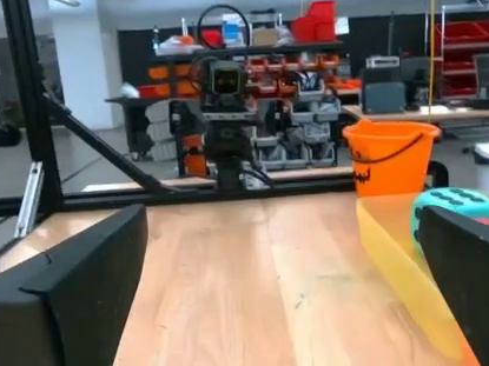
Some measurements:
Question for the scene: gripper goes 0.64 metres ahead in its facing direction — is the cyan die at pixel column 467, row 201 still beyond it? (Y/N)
N
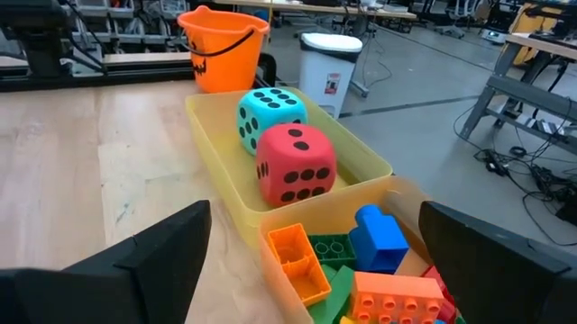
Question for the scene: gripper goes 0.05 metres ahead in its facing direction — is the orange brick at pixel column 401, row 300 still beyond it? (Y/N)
Y
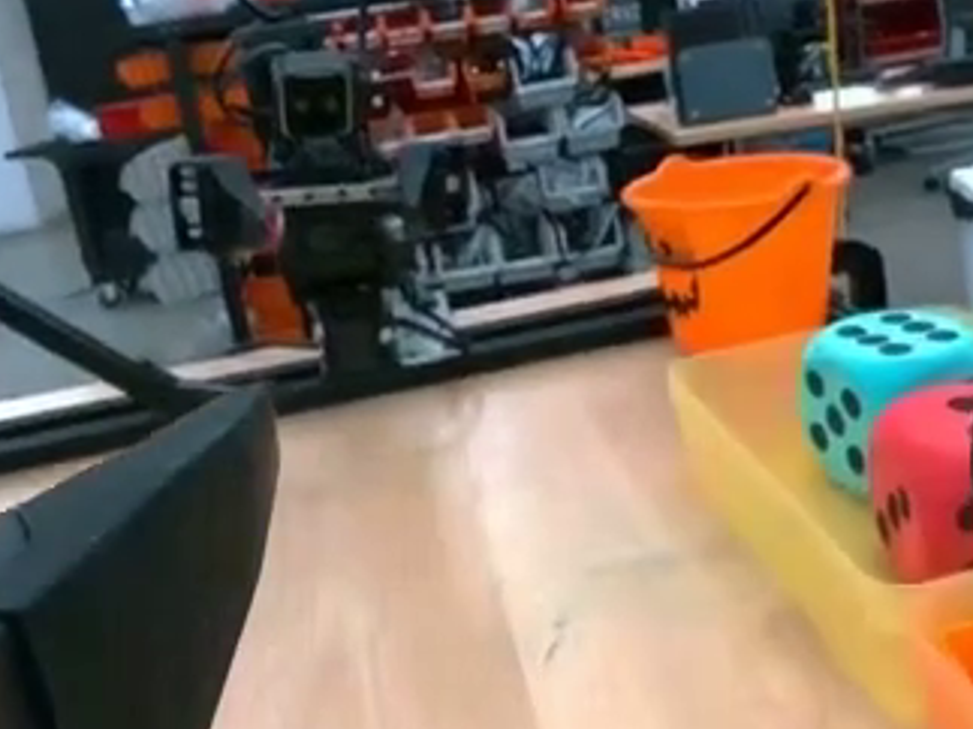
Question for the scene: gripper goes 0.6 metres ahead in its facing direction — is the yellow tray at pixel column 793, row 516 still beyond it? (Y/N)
N
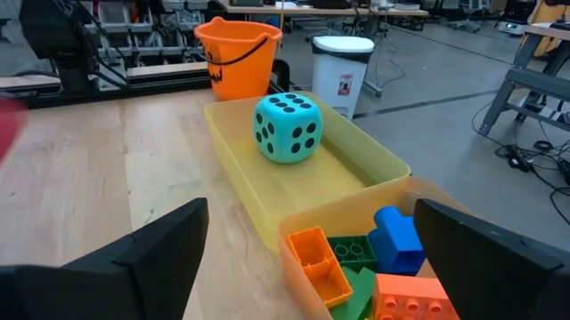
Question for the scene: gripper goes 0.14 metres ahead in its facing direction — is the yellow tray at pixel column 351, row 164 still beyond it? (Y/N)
Y
